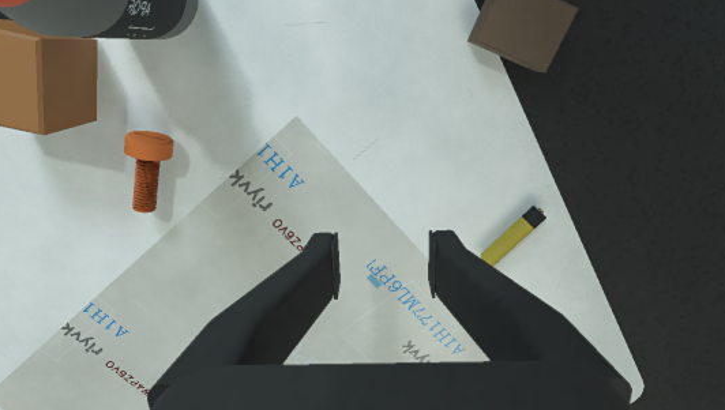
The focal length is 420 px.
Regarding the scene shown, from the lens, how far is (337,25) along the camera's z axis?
214mm

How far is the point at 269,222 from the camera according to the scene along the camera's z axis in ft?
0.832

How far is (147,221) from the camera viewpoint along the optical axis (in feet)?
0.832

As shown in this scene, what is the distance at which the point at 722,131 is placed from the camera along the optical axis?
23.3cm

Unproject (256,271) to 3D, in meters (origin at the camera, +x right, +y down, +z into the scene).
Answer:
(-0.066, 0.042, 0.265)

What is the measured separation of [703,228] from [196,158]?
30.7 centimetres

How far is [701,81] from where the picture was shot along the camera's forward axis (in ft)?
0.733

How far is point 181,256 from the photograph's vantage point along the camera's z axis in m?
0.262

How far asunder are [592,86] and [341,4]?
0.141 meters

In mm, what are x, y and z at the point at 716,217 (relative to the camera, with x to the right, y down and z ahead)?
(215, 8, 252)

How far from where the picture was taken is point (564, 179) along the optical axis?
24.4cm

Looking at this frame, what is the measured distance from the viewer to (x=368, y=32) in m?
0.215
